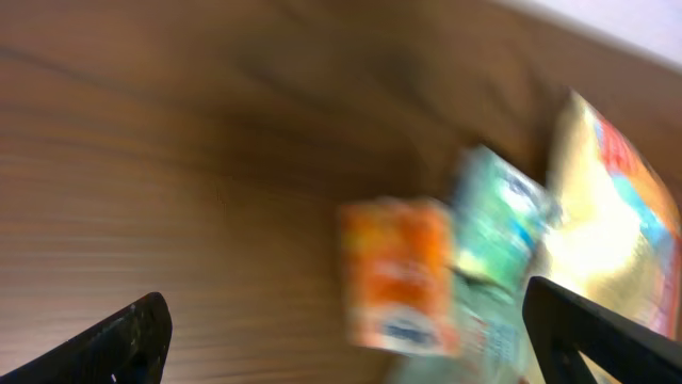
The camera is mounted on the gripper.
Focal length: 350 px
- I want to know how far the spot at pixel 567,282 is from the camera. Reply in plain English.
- The spot at pixel 567,282 appears at a camera distance of 0.201m.
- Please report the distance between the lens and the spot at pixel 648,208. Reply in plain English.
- From the lens, the spot at pixel 648,208 is about 0.196m away.
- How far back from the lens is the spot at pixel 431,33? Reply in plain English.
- The depth of the spot at pixel 431,33 is 0.231m.
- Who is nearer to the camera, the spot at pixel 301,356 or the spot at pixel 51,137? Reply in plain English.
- Of the spot at pixel 301,356 and the spot at pixel 51,137, the camera is closer to the spot at pixel 51,137.
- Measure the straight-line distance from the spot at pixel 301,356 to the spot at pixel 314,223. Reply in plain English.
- The segment joining the spot at pixel 301,356 and the spot at pixel 314,223 has a length of 0.074m.
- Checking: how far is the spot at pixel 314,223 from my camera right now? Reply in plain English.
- Relative to the camera, the spot at pixel 314,223 sits at a depth of 0.198m.
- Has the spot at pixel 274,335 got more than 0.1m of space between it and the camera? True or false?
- True
